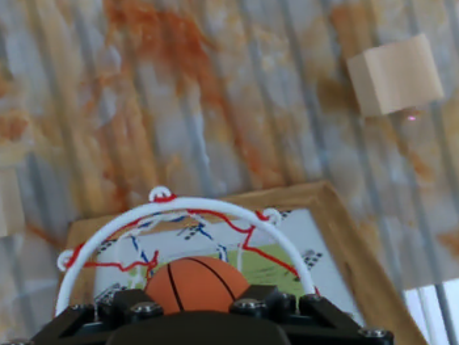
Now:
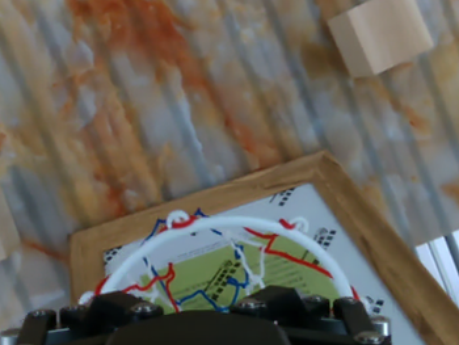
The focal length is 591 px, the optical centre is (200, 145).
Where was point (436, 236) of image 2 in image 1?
[426, 284]
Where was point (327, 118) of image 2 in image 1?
[333, 152]
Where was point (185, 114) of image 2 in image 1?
[198, 128]
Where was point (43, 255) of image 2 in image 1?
[44, 241]
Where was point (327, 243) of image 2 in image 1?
[312, 263]
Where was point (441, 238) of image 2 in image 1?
[431, 286]
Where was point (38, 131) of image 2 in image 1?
[59, 124]
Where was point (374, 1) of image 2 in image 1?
[390, 46]
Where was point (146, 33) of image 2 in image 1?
[173, 47]
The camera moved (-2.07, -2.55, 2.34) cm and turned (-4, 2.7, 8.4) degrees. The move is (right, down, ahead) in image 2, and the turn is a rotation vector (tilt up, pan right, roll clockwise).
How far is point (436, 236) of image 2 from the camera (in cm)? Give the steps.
In image 1: (426, 284)
Lens distortion: small
Without the rotation = (426, 284) rotated by (4, -2.7, -8.4) degrees = (407, 208)
Parallax in x = 407 − 436 = -29 px
Pixels from centre = 407 − 200 = 207 px
Depth = (focal length × move right − pixels from centre × move ahead) ÷ parallax = (591 × (-2.07) − 207 × 2.34) ÷ (-29) = (-1223.37 − 484.38) ÷ (-29) = -1707.75 ÷ (-29) = 58.9 cm
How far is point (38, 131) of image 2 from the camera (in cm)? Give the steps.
In image 1: (59, 124)
Lens distortion: small
Without the rotation = (59, 124) rotated by (4, -2.7, -8.4) degrees = (24, 105)
Parallax in y = 105 − 131 = -26 px
Pixels from centre = 105 − 145 = -40 px
Depth = (focal length × move down − pixels from centre × move ahead) ÷ parallax = (591 × (-2.55) − (-40) × 2.34) ÷ (-26) = (-1507.05 − (-93.6)) ÷ (-26) = -1413.45 ÷ (-26) = 54.4 cm
